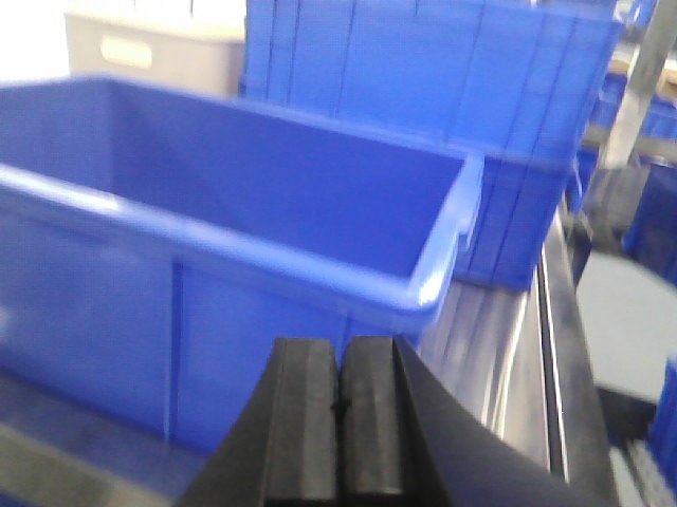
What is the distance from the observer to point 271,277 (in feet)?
0.879

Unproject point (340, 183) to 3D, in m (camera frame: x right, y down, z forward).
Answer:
(0.001, -0.063, 0.594)

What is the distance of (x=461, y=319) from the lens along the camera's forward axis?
577 mm

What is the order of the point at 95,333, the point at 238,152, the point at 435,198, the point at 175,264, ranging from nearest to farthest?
the point at 175,264
the point at 95,333
the point at 435,198
the point at 238,152

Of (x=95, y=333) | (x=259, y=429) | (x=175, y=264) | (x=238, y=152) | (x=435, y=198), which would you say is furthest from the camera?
(x=238, y=152)

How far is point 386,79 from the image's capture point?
23.77 inches

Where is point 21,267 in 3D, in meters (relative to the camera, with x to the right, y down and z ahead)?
(-0.201, 0.018, 0.334)

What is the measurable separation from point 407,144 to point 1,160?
1.367 ft

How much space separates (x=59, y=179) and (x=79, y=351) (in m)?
0.335

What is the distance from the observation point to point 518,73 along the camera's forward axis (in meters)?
0.562

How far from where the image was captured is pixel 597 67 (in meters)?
0.542

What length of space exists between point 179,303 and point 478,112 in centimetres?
41.6

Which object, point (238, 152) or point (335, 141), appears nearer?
point (335, 141)

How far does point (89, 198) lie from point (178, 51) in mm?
413

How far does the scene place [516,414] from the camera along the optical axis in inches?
17.51

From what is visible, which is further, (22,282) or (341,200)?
(341,200)

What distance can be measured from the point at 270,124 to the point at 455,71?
214 millimetres

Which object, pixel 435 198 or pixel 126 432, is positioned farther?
pixel 435 198

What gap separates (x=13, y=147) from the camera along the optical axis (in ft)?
1.788

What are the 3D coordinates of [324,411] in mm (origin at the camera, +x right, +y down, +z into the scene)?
(-3, 29, 89)

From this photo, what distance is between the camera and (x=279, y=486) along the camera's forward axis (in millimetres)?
71

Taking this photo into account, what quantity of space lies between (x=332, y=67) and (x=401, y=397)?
57.0 cm

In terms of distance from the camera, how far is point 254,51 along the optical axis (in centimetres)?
63.6
